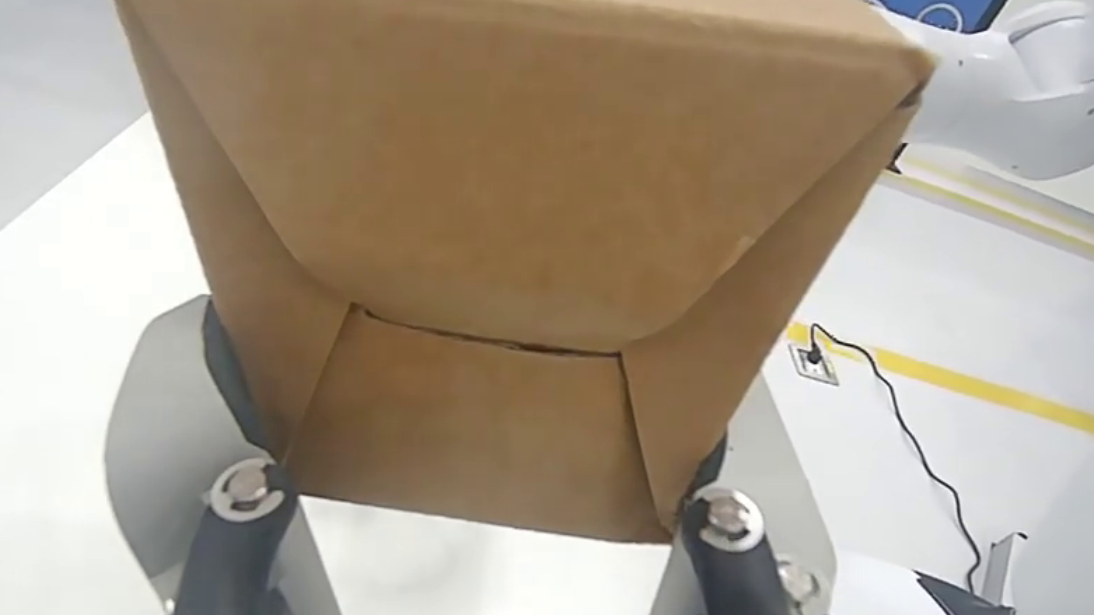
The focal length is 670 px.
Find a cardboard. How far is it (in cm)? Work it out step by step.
Location: (516, 167)
Edges: (165, 147), (831, 247)
Span in the image = sqrt((831 - 165)^2 + (247 - 147)^2) = 673 px
Physical span: about 7.9 cm
Depth = focal length * physical span / span in the image = 670 * 7.9 / 673 = 7.9 cm
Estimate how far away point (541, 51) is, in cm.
6.5
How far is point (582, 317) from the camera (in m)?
0.086
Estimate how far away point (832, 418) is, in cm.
163.9
